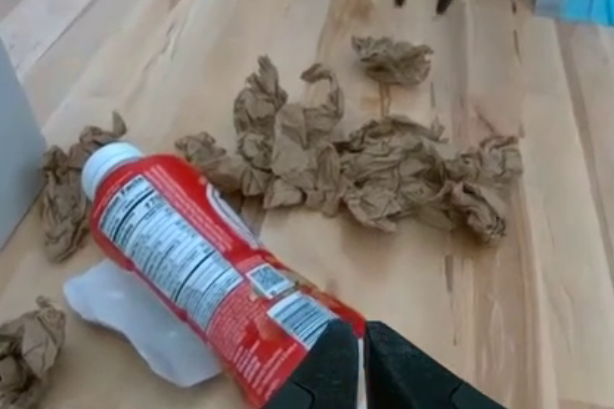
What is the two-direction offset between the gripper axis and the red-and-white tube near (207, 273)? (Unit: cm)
6.1 cm left, then 2.1 cm down
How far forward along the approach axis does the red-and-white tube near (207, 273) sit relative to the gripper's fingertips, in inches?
Around 4.0 in
